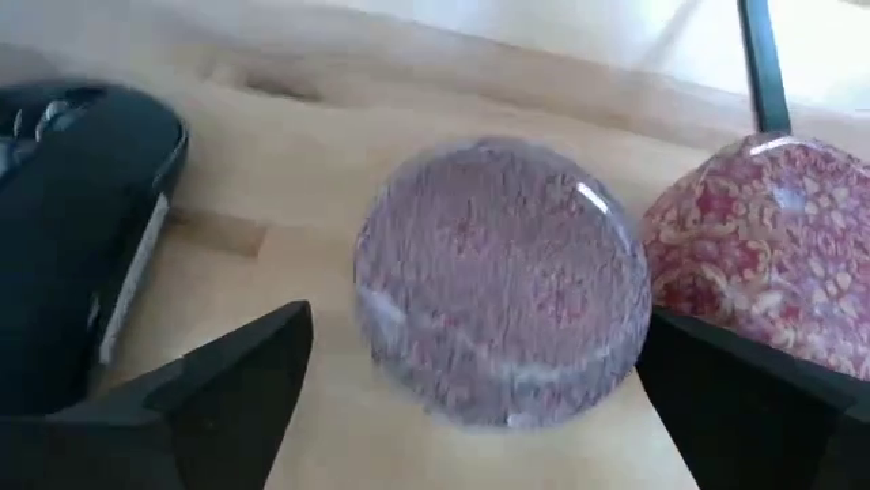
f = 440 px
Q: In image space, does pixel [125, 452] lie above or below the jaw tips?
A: below
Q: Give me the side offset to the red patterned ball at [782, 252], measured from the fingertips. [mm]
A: right by 61 millimeters
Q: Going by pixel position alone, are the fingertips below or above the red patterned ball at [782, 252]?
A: below
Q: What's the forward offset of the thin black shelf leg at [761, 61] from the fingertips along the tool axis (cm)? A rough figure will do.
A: around 10 centimeters
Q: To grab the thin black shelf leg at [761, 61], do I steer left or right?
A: right
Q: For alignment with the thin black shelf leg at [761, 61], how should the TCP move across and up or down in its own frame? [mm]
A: right by 124 millimeters / up by 64 millimeters
